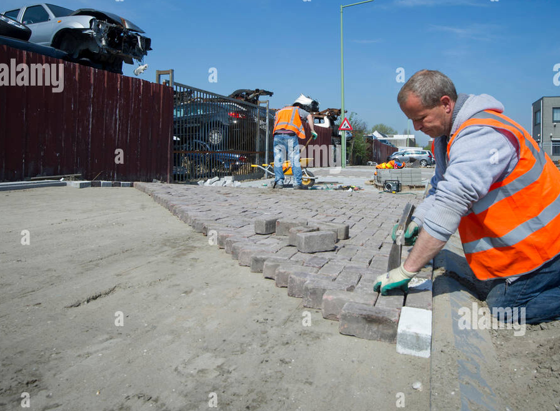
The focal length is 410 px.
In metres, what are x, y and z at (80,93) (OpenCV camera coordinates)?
(-3.93, -2.23, 8.29)

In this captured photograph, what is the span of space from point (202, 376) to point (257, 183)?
900cm

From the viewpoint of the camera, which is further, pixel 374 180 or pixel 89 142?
pixel 374 180

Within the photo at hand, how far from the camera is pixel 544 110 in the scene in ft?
107

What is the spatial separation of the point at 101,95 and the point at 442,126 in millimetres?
8088

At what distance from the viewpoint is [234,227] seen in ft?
14.3

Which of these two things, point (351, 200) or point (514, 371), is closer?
point (514, 371)

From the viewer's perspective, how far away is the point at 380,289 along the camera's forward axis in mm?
2479

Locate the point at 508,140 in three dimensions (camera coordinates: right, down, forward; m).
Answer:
(1.24, -0.35, 2.12)

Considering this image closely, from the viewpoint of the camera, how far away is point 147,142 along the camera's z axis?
981cm

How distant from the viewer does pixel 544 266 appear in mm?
2245

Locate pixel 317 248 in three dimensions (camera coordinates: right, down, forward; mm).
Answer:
(322, 360, 3427)

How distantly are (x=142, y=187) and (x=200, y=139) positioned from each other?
3348mm

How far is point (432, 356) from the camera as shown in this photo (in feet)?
6.63

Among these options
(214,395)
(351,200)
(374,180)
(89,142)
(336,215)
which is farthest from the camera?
(374,180)

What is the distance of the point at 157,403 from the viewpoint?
175 cm

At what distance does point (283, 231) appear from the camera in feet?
13.3

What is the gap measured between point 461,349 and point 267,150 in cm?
1214

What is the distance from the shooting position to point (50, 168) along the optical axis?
25.7 ft

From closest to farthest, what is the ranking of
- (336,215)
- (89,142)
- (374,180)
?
(336,215) → (89,142) → (374,180)

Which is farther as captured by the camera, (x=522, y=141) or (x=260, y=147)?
(x=260, y=147)

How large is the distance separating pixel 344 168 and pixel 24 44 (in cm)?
1342

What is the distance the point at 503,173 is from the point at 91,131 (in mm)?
8253
